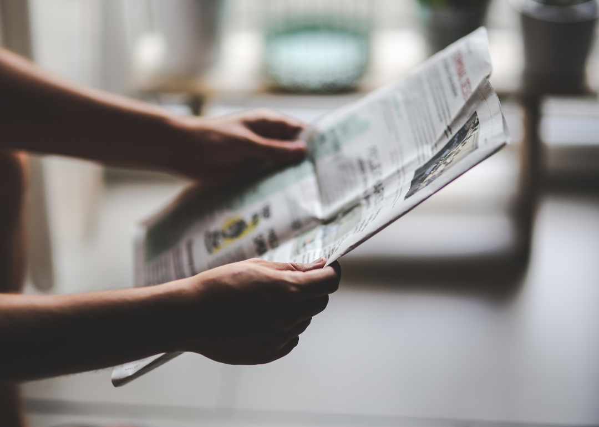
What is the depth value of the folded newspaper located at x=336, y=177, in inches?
The folded newspaper located at x=336, y=177 sits about 25.8in away.
